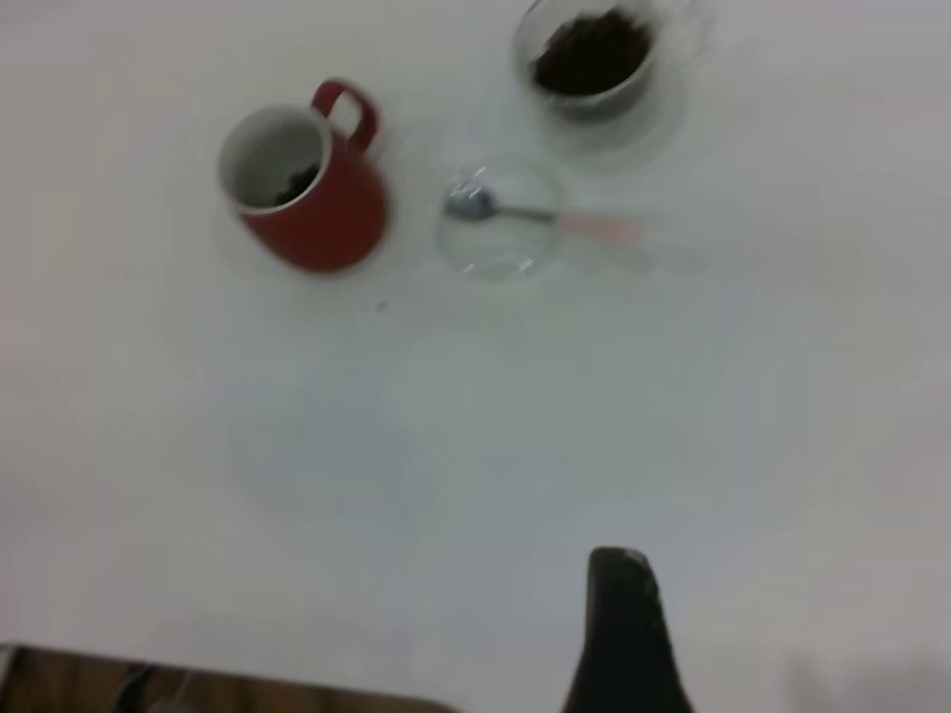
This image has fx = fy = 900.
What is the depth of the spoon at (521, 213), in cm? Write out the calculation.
Actual size ≈ 12.9 cm
Endpoints: (446, 194), (633, 242)
Size in the image = √((633 - 446)² + (242 - 194)²) = 193 px
Distance from the camera = focal length × actual size / size in the image = 900 × 12.9 / 193 = 60.2 cm
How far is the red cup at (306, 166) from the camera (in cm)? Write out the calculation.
Actual size ≈ 10.9 cm
Endpoints: (280, 105), (350, 266)
Size in the image = √((350 - 280)² + (266 - 105)²) = 176 px
Distance from the camera = focal length × actual size / size in the image = 900 × 10.9 / 176 = 55.7 cm
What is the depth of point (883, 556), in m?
0.452
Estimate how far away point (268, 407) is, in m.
0.590
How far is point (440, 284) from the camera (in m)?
0.579
